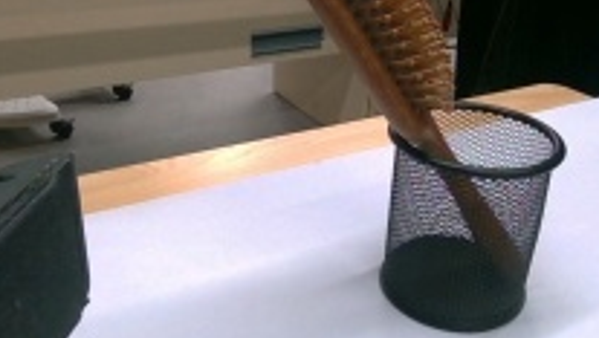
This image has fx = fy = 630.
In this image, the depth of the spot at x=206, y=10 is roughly 150.4 centimetres.
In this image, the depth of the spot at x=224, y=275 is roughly 37.3 centimetres.
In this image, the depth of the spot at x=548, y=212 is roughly 44.7 centimetres.
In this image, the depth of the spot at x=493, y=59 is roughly 155.3 centimetres.
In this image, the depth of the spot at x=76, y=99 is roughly 219.9 centimetres.
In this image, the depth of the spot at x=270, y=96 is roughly 227.0 centimetres.
